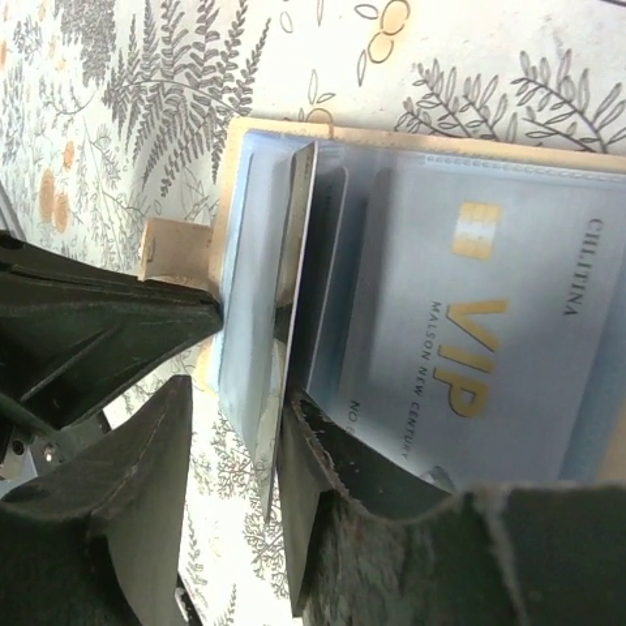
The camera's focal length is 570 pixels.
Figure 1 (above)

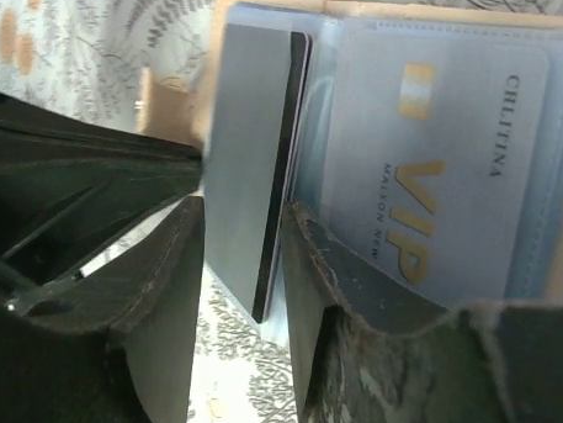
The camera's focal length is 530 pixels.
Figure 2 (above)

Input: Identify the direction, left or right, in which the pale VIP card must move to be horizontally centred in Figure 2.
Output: left
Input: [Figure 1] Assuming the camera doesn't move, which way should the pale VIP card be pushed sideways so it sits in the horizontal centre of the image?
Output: left
